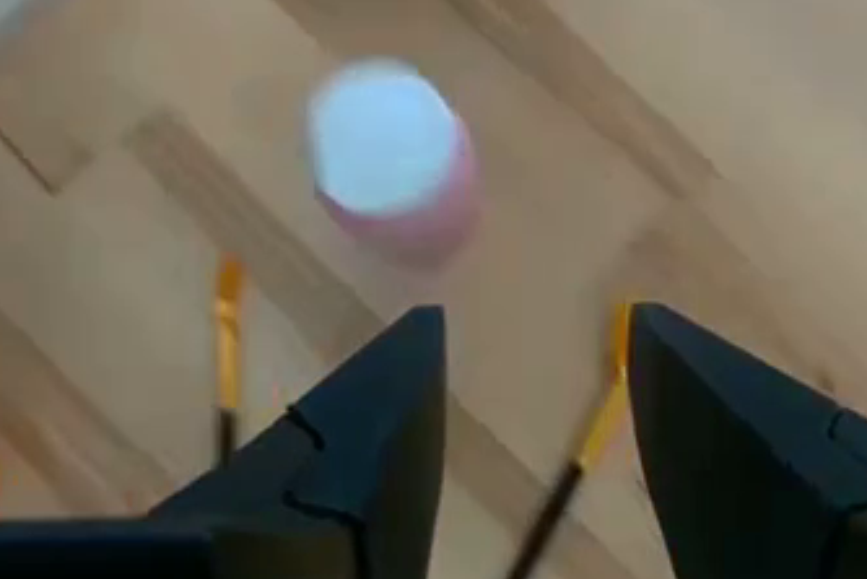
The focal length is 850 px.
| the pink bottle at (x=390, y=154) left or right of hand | left |
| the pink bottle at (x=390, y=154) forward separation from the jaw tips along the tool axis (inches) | 2 |
